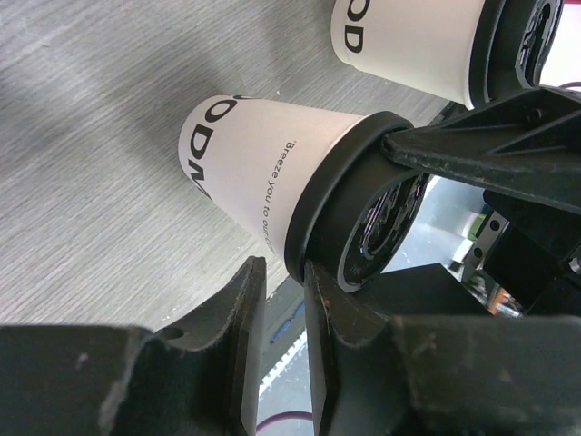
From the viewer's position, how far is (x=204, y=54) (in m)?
0.198

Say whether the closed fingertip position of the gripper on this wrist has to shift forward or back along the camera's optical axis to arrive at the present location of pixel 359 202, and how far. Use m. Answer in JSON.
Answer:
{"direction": "back", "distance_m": 0.019}

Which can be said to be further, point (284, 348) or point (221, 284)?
point (284, 348)

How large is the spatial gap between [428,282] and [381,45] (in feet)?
0.507

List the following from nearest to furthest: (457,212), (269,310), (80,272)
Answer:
(80,272) → (269,310) → (457,212)

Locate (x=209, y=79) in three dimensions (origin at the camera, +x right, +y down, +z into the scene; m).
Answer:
(-0.048, -0.082, 0.206)

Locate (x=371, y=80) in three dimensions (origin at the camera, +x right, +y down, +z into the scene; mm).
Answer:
(73, -127, 324)

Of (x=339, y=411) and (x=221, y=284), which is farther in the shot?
(x=221, y=284)

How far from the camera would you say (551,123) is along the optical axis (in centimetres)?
13.7

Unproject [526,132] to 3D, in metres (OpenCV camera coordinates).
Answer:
(0.100, -0.037, 0.150)

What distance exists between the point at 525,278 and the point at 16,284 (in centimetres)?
26.0

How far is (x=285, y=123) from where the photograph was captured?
0.159 metres

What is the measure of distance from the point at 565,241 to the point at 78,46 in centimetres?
22.9

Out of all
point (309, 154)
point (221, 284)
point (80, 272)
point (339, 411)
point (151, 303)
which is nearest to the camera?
point (339, 411)

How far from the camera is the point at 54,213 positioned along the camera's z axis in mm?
175

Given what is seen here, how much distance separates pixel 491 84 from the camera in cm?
20.0

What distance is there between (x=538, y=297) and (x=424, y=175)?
0.281ft

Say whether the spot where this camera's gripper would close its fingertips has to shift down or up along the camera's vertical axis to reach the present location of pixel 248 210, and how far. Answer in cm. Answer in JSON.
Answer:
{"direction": "up", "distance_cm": 2.3}

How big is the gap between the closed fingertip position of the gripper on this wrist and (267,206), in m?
0.025

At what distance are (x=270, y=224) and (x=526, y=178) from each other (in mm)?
96

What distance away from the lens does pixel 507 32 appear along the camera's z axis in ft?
0.594

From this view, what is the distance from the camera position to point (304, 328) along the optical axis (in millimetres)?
423

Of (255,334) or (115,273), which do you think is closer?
(255,334)

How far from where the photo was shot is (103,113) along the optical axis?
6.81 inches

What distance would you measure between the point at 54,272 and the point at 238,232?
0.413 ft

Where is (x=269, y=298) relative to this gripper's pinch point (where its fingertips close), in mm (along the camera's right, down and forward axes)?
(-18, 58, 198)

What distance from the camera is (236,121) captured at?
0.178 meters
